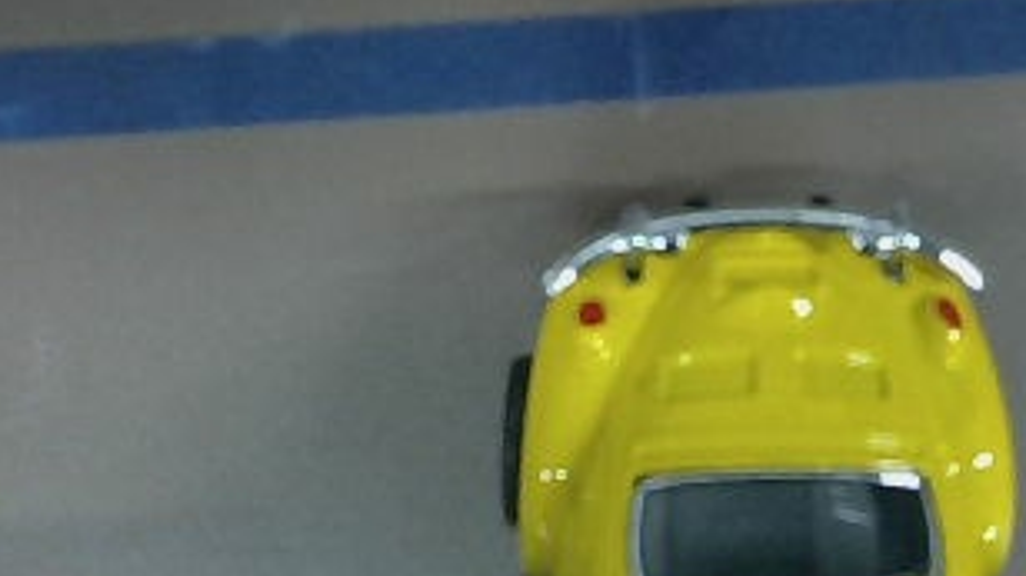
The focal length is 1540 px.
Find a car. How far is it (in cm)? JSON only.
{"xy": [764, 494], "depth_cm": 12.9}
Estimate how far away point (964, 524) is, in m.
0.13
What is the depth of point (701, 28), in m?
0.17
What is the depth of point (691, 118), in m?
0.17
